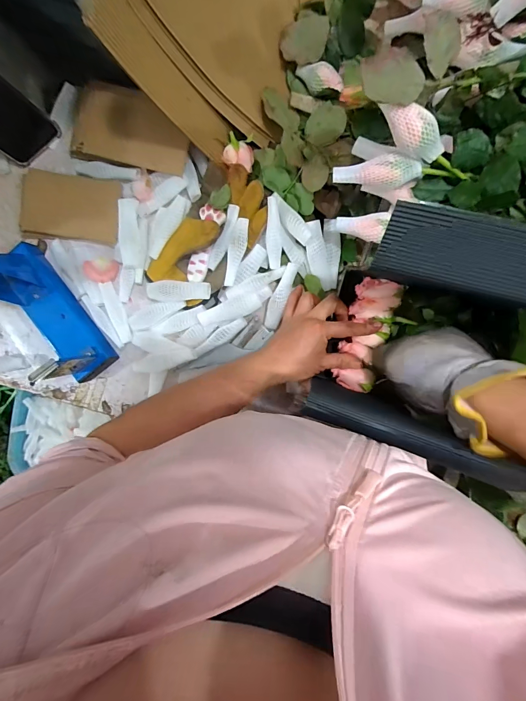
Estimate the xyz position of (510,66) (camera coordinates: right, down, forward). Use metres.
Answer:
(0.223, -0.256, 0.311)

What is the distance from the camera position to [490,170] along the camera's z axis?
32.6 centimetres

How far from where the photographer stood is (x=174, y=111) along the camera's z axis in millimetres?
384

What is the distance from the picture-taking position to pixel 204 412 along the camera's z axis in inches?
13.87

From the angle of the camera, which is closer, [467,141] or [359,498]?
[359,498]

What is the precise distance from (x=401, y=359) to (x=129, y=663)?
307mm

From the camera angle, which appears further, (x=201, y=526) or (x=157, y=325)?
(x=157, y=325)

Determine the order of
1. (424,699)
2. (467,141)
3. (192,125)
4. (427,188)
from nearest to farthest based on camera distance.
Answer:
(424,699) → (467,141) → (427,188) → (192,125)

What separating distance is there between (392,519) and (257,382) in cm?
21.6

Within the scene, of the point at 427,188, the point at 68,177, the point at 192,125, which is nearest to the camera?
the point at 427,188

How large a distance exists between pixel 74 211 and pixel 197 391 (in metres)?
0.359

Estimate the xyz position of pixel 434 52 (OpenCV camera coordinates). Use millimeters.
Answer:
(151, -262, 303)

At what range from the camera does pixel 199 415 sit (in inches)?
13.73

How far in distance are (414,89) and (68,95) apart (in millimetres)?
455

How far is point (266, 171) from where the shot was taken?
0.457 metres

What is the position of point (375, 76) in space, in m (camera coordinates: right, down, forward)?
(0.096, -0.235, 0.295)

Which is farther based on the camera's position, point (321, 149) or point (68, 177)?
point (68, 177)

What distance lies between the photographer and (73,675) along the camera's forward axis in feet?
0.412

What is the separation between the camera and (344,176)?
1.195 ft

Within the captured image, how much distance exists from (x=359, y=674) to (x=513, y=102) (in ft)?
1.530

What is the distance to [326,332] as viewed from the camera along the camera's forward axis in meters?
0.403

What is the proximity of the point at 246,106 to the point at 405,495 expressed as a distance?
46.7 cm

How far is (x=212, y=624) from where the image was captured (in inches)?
6.18
